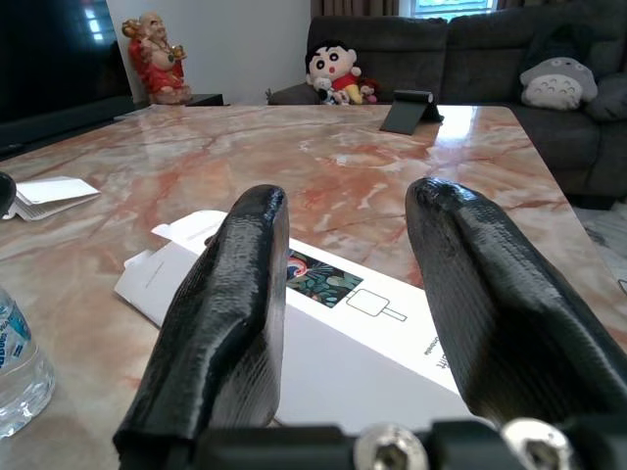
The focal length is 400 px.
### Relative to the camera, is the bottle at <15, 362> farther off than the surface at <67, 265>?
no

